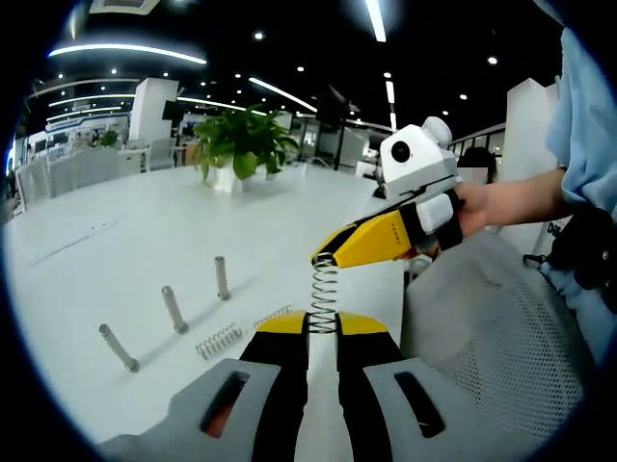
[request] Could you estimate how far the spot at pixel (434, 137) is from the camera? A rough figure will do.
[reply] 0.18 m
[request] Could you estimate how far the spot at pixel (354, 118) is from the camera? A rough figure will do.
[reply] 5.52 m
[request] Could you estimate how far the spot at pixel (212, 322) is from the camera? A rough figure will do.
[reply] 0.19 m
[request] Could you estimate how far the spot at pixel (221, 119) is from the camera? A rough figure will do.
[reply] 0.56 m
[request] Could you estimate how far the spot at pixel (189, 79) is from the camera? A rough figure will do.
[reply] 3.58 m
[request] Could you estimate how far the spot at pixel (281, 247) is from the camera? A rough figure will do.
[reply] 0.38 m
